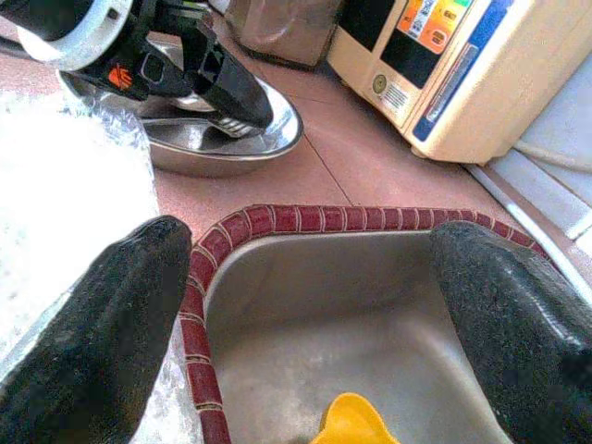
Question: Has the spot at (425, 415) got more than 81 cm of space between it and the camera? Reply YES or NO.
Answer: NO

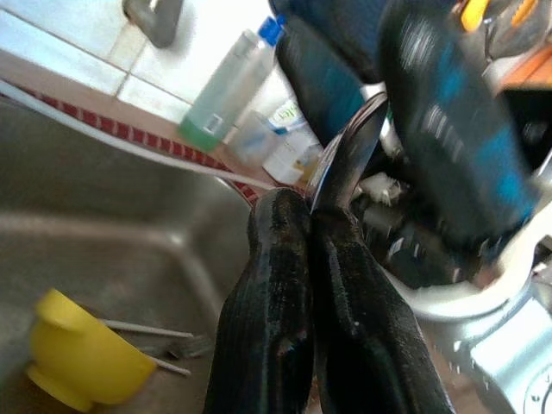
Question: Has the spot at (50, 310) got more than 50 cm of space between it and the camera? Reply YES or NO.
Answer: NO

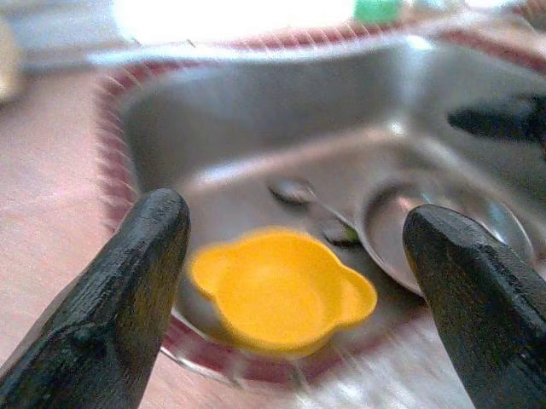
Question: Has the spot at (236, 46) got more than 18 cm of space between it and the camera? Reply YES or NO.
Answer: YES

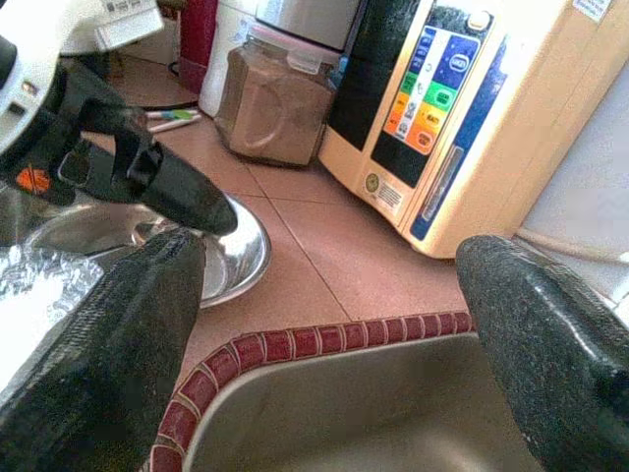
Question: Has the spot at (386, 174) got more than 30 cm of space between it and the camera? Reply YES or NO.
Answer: YES

